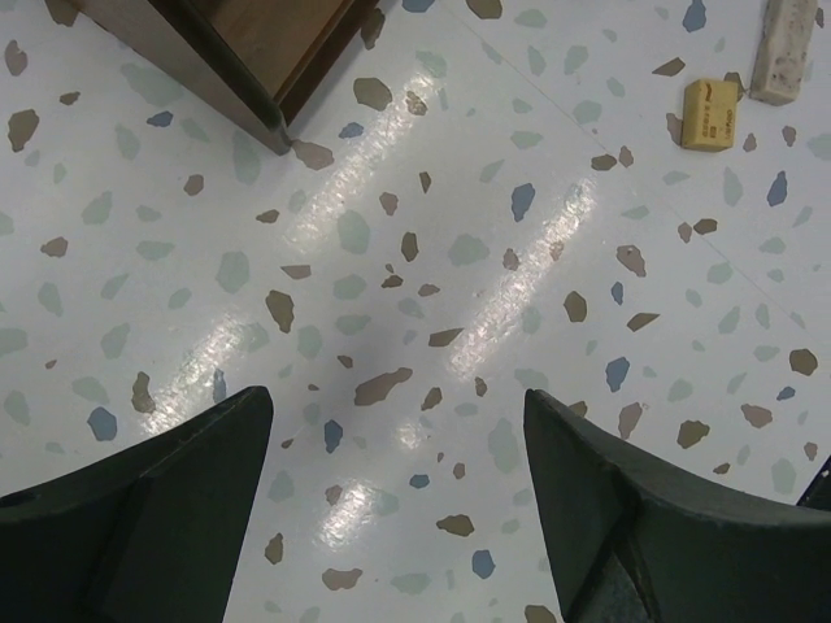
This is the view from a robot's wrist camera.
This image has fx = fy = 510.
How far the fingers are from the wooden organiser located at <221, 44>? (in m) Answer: 0.121 m
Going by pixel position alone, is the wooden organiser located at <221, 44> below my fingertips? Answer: no
